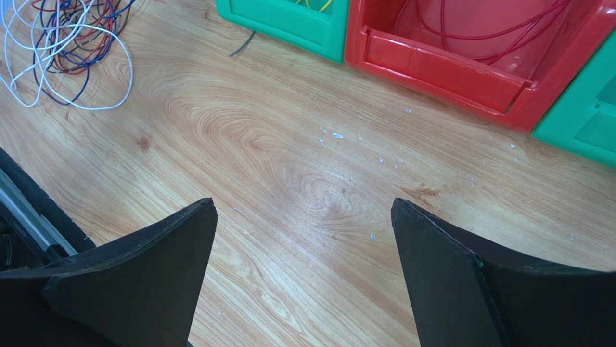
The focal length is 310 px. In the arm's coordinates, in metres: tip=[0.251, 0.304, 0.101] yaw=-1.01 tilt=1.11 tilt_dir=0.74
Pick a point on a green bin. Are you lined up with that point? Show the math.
Green bin: at (576, 128)
Spot straight below the gripper: (344, 216)
Gap right in the picture ≈ 0.129 m
Gap up in the picture ≈ 0.038 m
Picture right, in the arm's axes = (cos(yaw), sin(yaw)) = (cos(-1.01), sin(-1.01)) = (0.532, -0.847)
Picture up, in the arm's axes = (-sin(yaw), cos(yaw)) = (0.847, 0.532)
Move = gap right * picture right + gap up * picture up = 0.129 * (0.532, -0.847) + 0.038 * (0.847, 0.532) = (0.101, -0.089) m
Goal = tip + move = (0.251, 0.304) + (0.101, -0.089) = (0.352, 0.215) m
Length of the move = sqrt(0.101^2 + (-0.089)^2) = 0.135 m
Lined up (within 0.02 m)? 0.135 >= 0.02, so no
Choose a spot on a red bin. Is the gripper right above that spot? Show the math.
Red bin: at (507, 87)
Spot straight below the gripper: (344, 216)
Gap right in the picture ≈ 0.102 m
Gap up in the picture ≈ 0.063 m
Picture right, in the arm's axes = (cos(yaw), sin(yaw)) = (cos(-1.01), sin(-1.01)) = (0.532, -0.847)
Picture up, in the arm's axes = (-sin(yaw), cos(yaw)) = (0.847, 0.532)
Move = gap right * picture right + gap up * picture up = 0.102 * (0.532, -0.847) + 0.063 * (0.847, 0.532) = (0.108, -0.053) m
Goal = tip + move = (0.251, 0.304) + (0.108, -0.053) = (0.359, 0.251) m
Length of the move = sqrt(0.108^2 + (-0.053)^2) = 0.120 m
Lined up (within 0.02 m)? 0.120 >= 0.02, so no
